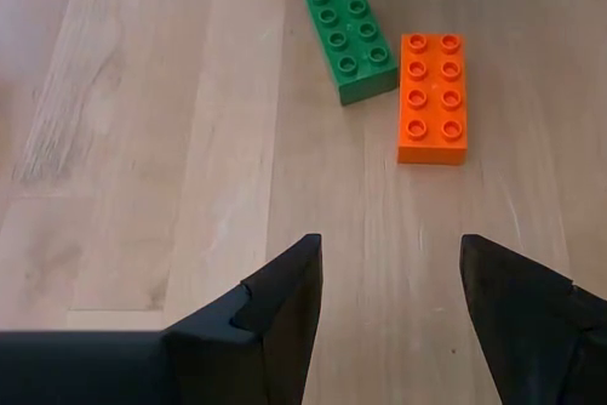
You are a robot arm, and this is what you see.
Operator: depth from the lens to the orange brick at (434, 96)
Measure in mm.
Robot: Approximately 187 millimetres.
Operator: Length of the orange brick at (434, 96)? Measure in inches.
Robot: Looks like 2.6 inches.
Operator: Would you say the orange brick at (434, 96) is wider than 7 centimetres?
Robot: No.
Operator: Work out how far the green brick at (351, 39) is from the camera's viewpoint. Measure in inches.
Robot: I'd estimate 7.9 inches.
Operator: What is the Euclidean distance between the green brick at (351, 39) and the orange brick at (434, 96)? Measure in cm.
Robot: approx 5.3 centimetres
